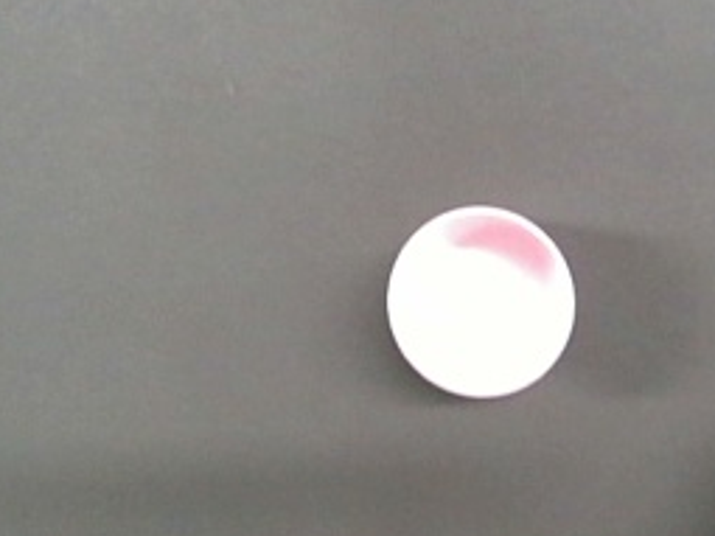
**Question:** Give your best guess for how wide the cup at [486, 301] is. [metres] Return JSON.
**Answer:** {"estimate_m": 0.087}

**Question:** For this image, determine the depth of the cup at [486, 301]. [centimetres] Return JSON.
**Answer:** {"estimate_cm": 50.5}

